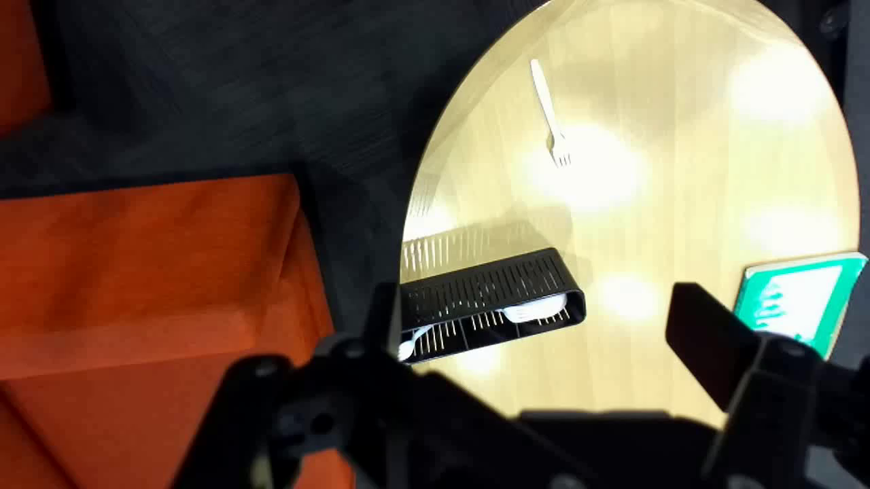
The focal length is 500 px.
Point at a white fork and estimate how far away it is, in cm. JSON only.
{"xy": [560, 145], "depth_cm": 64.1}
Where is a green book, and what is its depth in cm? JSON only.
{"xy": [792, 297], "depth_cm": 80.7}
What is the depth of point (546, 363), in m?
0.870
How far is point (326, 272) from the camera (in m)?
1.369
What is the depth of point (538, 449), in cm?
7.6
